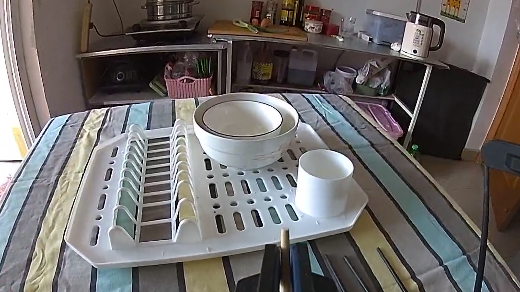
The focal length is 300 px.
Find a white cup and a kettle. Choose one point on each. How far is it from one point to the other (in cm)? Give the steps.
White cup: at (324, 182), depth ≈ 33.4 cm
Kettle: at (420, 29), depth ≈ 119.4 cm
Offset in the image plane ≈ 94.6 cm
Depth offset = 119.4 − 33.4 = 86.0 cm
Straight-line distance = √(offset in the image plane² + depth offset²) = √(94.6² + 86.0²) = 127.8 cm
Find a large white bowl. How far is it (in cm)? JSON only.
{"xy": [257, 152], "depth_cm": 38.5}
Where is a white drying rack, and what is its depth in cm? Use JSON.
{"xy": [153, 200], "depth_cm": 36.5}
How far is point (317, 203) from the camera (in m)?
0.355
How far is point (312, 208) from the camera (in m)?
0.362
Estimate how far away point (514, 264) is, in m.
1.060
